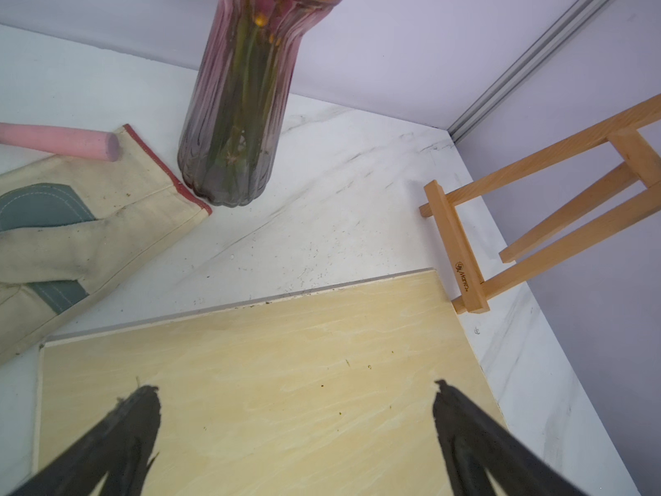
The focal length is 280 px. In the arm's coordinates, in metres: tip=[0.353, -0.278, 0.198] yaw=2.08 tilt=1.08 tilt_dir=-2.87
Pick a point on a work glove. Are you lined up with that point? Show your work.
Work glove: pixel (28, 243)
Where the gripper would land if lowered vertically: (217, 420)
Error right in the image ≈ -0.165 m
Error up in the image ≈ 0.109 m
Image right, in the arm's axes = (cos(yaw), sin(yaw)) = (cos(2.08), sin(2.08)) = (-0.487, 0.873)
Image up, in the arm's axes = (-sin(yaw), cos(yaw)) = (-0.873, -0.487)
Move = error right × image right + error up × image up = -0.165 × (-0.487, 0.873) + 0.109 × (-0.873, -0.487) = (-0.015, -0.197) m
New position = tip + move = (0.353, -0.278) + (-0.015, -0.197) = (0.338, -0.475) m
Length of the move = √((-0.015)² + (-0.197)²) = 0.198 m
Lined up (within 0.02 m)? 0.198 ≥ 0.02, so no
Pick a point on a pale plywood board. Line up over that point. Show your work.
Pale plywood board: pixel (298, 388)
Where the gripper would land if lowered vertically: (217, 420)
Error right in the image ≈ 0.073 m
Error up in the image ≈ 0.026 m
Image right, in the arm's axes = (cos(yaw), sin(yaw)) = (cos(2.08), sin(2.08)) = (-0.487, 0.873)
Image up, in the arm's axes = (-sin(yaw), cos(yaw)) = (-0.873, -0.487)
Move = error right × image right + error up × image up = 0.073 × (-0.487, 0.873) + 0.026 × (-0.873, -0.487) = (-0.058, 0.051) m
New position = tip + move = (0.353, -0.278) + (-0.058, 0.051) = (0.295, -0.227) m
Length of the move = √((-0.058)² + 0.051²) = 0.077 m
Already lined up (within 0.02 m)? 0.077 ≥ 0.02, so no
